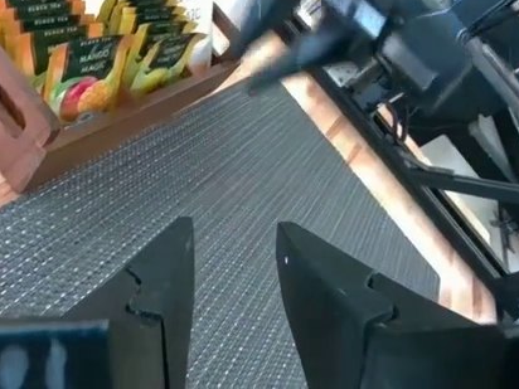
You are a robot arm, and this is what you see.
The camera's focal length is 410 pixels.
The fingertips would draw even with the tray located at (49, 125) after a forward move of 10.1 centimeters.
Your fingertips get to the tea located at (100, 43) if you move the hand 7.1 centimeters to the left, 4.2 centimeters up and 15.0 centimeters forward.
Pointing the fingers straight at the tray located at (49, 125) calls for a shift of 8.8 centimeters to the left and 0.5 centimeters up.
